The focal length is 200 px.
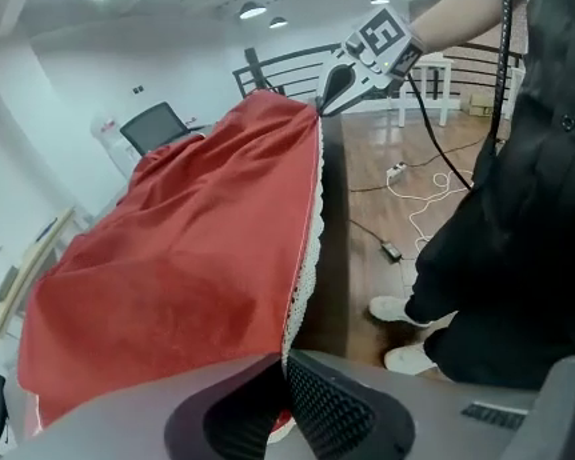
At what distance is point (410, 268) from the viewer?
0.919m

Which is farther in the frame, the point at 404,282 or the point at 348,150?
the point at 348,150

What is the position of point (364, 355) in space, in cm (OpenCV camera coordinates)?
(32.1, 51.2, 70.5)

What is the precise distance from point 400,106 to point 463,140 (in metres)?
0.749

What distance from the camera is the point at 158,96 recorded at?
261.0cm

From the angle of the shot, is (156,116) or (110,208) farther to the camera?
(156,116)

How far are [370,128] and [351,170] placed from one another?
0.941 metres

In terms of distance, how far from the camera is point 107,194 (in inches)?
72.82

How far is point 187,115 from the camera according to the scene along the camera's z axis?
325.0 centimetres

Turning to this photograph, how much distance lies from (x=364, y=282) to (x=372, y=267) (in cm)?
9.7

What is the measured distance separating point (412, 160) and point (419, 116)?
3.952ft

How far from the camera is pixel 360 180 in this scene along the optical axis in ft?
4.908

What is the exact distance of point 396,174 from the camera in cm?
139.0

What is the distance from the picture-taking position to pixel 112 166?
2006mm

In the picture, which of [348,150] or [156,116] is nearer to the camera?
[156,116]

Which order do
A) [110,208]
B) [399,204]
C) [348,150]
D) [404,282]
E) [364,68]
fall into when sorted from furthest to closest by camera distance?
[348,150] → [399,204] → [404,282] → [110,208] → [364,68]

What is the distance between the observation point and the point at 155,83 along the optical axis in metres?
2.530

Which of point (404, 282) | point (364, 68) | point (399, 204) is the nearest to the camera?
point (364, 68)

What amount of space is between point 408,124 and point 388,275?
2.031 metres

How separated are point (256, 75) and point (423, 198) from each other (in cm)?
358.2

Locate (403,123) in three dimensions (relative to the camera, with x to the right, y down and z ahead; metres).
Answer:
(1.300, -1.230, 1.982)

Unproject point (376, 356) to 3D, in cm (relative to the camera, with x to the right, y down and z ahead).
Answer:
(37.1, 51.6, 69.3)

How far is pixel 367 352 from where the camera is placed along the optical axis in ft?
2.335
